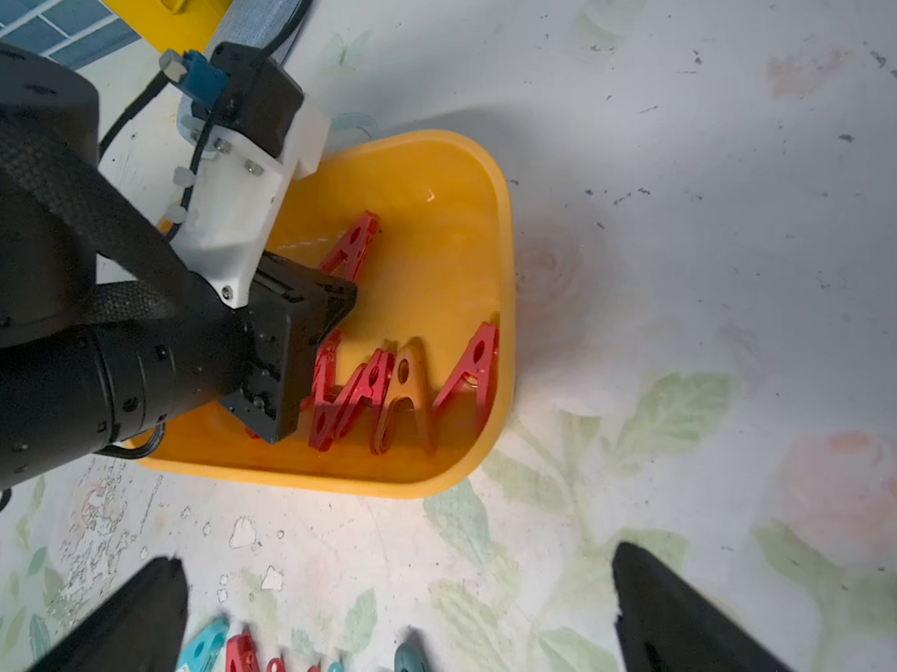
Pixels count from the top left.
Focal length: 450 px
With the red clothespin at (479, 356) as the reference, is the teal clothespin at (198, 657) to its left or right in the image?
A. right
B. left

B. left

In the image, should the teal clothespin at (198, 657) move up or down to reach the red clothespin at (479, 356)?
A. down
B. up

B. up

